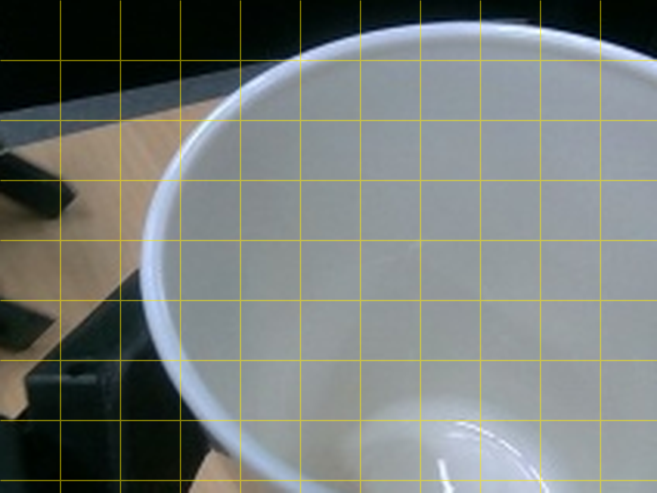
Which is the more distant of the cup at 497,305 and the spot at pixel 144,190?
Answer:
spot at pixel 144,190
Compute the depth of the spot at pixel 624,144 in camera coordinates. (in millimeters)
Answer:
93
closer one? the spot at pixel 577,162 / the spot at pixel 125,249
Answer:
spot at pixel 577,162
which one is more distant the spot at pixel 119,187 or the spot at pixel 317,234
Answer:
spot at pixel 119,187
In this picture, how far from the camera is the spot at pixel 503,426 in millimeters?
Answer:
150
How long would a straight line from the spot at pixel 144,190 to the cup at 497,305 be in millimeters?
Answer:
320
